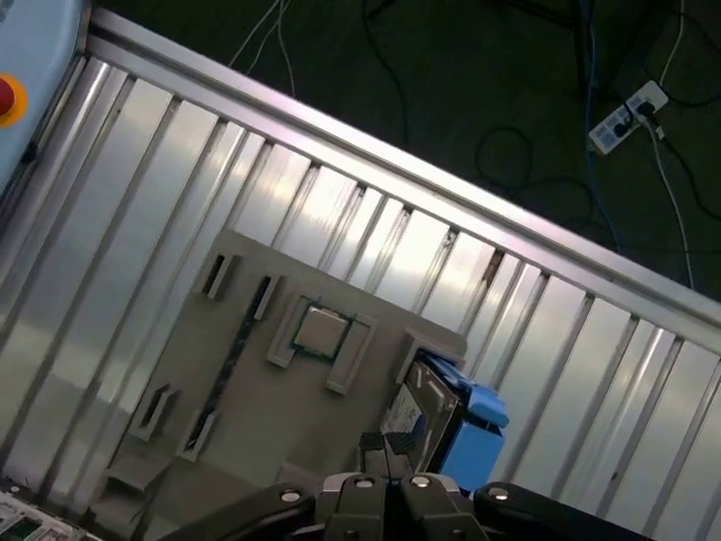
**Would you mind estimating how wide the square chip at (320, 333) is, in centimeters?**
About 3 centimeters.

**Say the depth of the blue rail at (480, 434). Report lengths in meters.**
About 0.19 meters.

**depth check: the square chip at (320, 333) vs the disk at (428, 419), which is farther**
The square chip.

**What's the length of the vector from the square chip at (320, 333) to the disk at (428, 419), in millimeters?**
About 131 millimeters.

